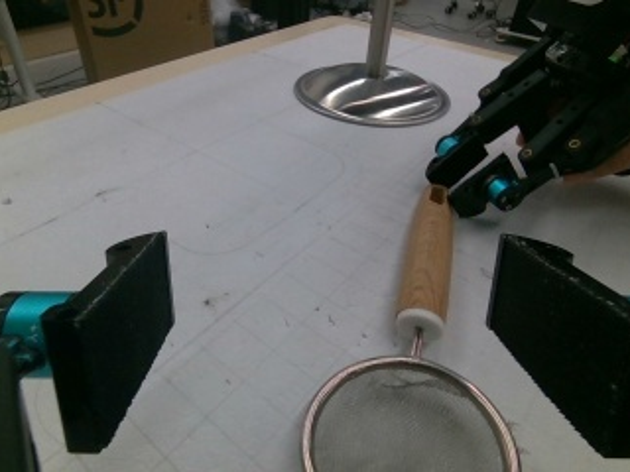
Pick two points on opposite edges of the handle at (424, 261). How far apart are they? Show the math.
Real span ≈ 2.2 cm
Edges: (405, 259), (450, 265)
Apparent span = √((450 − 405)² + (265 − 259)²) = 45 px
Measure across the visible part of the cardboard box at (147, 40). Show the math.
Real span ≈ 53.3 cm
Edges: (77, 40), (213, 40)
Apparent span = 213 − 77 = 136 px
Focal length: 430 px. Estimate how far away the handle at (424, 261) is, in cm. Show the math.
Distance = focal length × real span ÷ apparent span = 430 × 2.2 ÷ 45 = 21.0 cm
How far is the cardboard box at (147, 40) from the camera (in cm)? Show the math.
Distance = focal length × real span ÷ apparent span = 430 × 53.3 ÷ 136 = 168.5 cm
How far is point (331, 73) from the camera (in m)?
0.432
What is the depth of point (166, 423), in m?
0.160
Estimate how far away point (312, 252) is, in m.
0.237
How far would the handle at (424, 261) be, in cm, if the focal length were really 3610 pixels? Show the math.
Distance = focal length × real span ÷ apparent span = 3610 × 2.2 ÷ 45 = 176.5 cm
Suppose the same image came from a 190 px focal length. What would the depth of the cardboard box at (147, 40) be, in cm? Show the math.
Distance = focal length × real span ÷ apparent span = 190 × 53.3 ÷ 136 = 74.5 cm
